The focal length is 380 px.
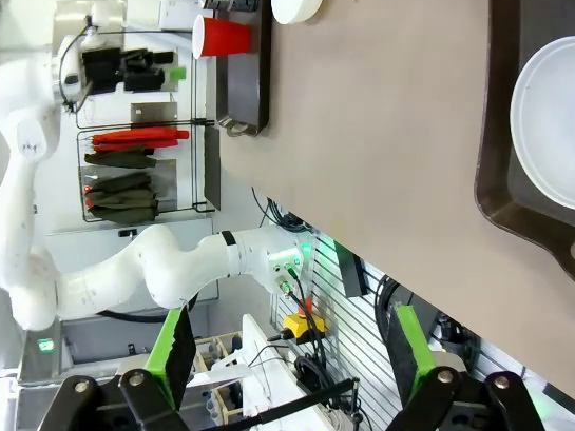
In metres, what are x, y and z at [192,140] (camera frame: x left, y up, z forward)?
(1.012, 0.799, 3.944)

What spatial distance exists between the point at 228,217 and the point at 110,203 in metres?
1.278

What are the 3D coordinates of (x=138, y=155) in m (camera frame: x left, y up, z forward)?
(1.539, 0.622, 3.728)

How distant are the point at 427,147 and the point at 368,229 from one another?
151 mm

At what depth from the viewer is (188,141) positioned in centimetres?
392.7

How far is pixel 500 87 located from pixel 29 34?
396.2 cm

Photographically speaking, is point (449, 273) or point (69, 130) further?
point (69, 130)

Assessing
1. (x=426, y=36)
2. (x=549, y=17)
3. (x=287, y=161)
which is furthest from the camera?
(x=287, y=161)

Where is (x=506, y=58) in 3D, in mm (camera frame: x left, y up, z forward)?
(-189, 134, 272)

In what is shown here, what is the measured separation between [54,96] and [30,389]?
11.731 feet

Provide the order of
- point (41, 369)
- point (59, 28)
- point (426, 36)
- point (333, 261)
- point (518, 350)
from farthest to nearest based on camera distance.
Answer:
point (41, 369), point (59, 28), point (333, 261), point (426, 36), point (518, 350)

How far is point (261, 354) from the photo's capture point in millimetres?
1149

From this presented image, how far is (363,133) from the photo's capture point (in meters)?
0.487

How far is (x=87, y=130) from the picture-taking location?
11.206 feet

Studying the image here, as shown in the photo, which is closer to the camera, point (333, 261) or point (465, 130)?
point (465, 130)

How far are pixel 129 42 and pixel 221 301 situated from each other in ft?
9.781

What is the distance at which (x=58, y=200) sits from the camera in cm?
349.1

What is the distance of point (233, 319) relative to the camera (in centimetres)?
393.5

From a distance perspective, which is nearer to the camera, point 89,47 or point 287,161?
point 89,47

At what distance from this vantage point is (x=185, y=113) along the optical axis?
3.793 metres

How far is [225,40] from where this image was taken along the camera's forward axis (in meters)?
0.735

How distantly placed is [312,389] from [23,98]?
906mm

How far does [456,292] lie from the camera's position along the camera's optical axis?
37.8cm
